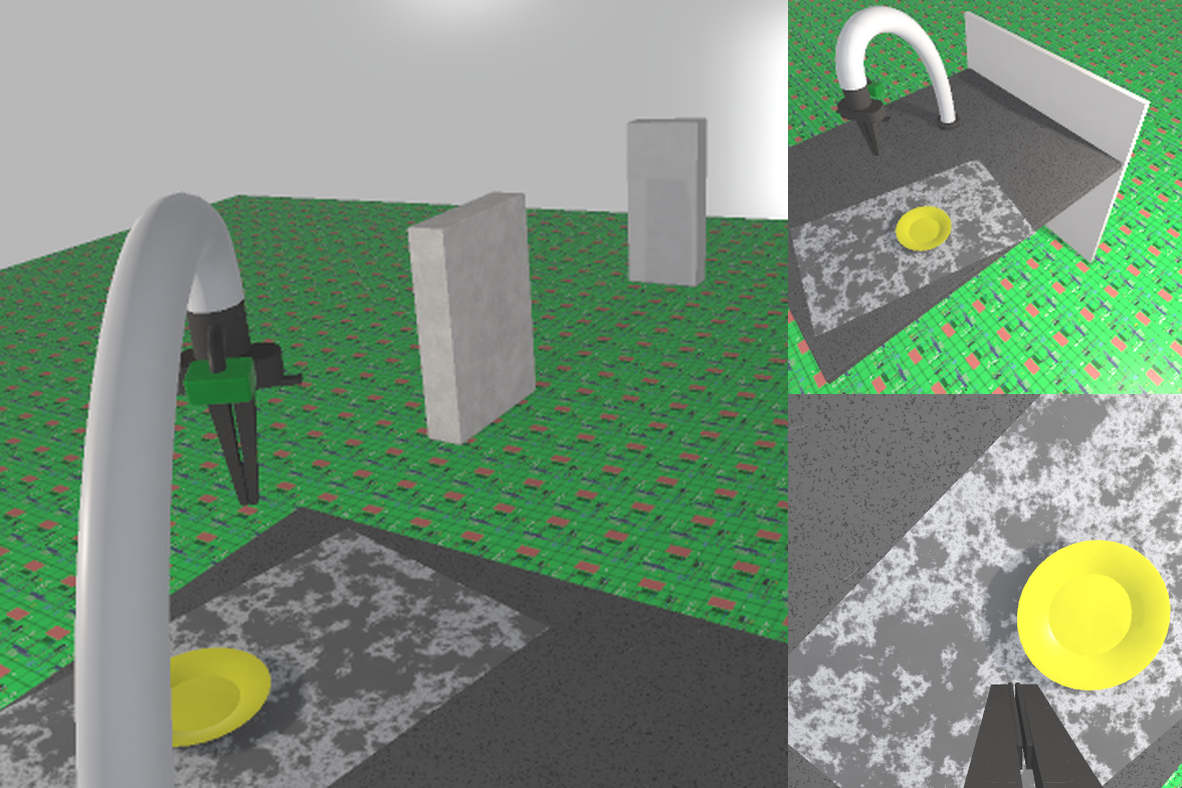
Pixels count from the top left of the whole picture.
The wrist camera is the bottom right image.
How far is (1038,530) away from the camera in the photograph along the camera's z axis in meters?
0.37

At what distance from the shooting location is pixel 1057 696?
39.7cm

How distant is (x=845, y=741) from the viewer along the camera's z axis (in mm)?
407

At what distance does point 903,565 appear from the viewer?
0.38 m

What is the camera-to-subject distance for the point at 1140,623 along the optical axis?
1.234ft

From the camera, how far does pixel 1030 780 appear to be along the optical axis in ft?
1.35

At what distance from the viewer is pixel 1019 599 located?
0.37 meters

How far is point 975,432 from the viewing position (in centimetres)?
35.9

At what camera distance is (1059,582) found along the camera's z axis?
0.37 m
